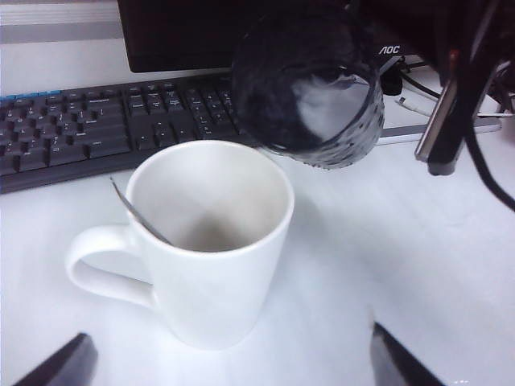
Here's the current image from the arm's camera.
Would you mind estimating how wide the white cup is? Answer in centimetres.
8.7 cm

I'm wondering how far the black keyboard at (68, 134) is from the white cup at (215, 196). Answer in centimetres.
20.3 cm

the depth at the white cup? Answer in centimetres.
24.0 cm

